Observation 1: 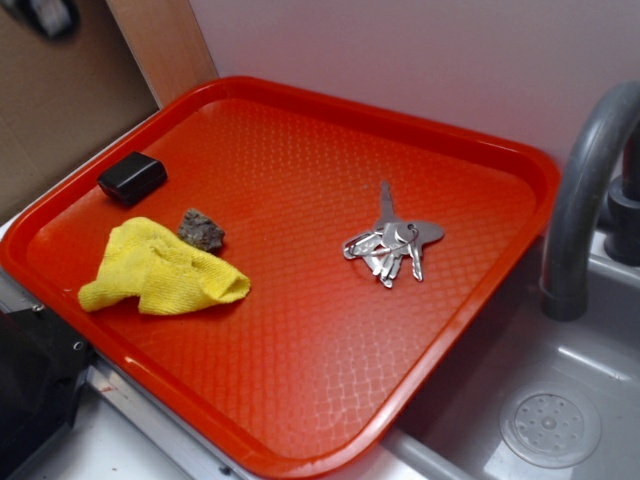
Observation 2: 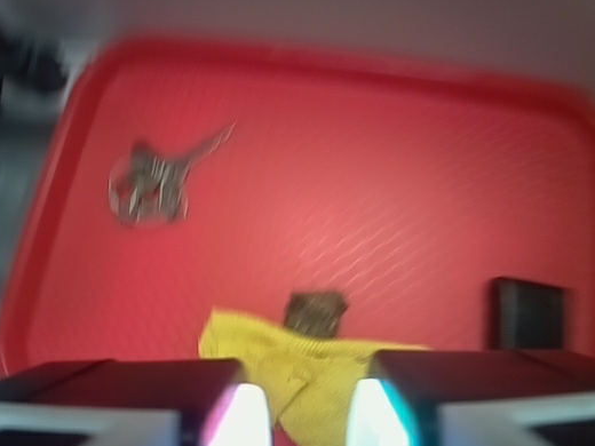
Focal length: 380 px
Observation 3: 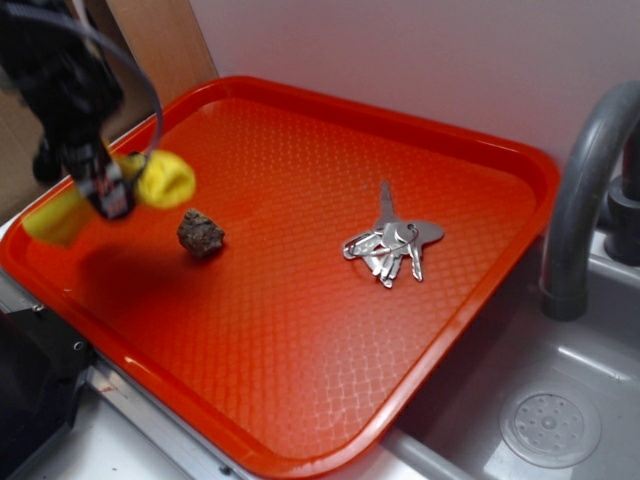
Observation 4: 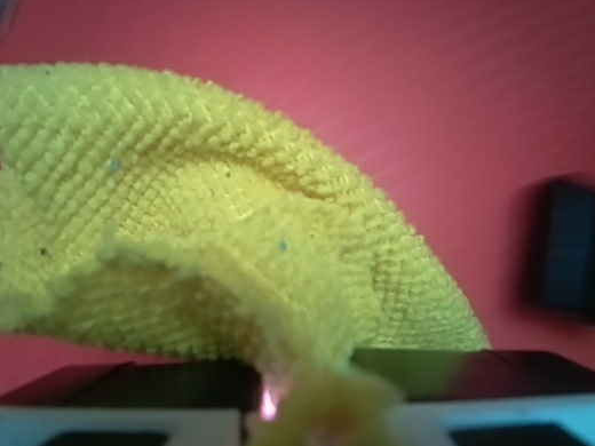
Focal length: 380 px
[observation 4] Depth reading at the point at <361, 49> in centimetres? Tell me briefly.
It's 14.9 centimetres away.

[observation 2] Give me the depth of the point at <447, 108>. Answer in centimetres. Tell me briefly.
Approximately 30.2 centimetres.

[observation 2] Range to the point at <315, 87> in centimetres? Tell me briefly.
About 31.3 centimetres from the camera.

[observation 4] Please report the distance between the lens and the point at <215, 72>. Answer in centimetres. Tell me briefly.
Maybe 14.1 centimetres.

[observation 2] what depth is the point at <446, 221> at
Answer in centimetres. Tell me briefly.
Approximately 28.1 centimetres.

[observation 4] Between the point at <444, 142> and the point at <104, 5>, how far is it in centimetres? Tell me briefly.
~14.1 centimetres

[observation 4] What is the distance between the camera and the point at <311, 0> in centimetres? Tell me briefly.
Looks like 14.9 centimetres.

